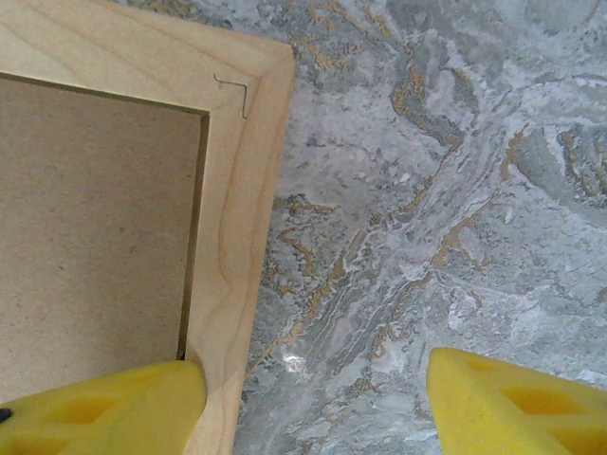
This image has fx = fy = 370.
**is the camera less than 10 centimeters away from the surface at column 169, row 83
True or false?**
true

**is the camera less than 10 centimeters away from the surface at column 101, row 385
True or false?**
true

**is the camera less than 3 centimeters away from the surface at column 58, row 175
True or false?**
false

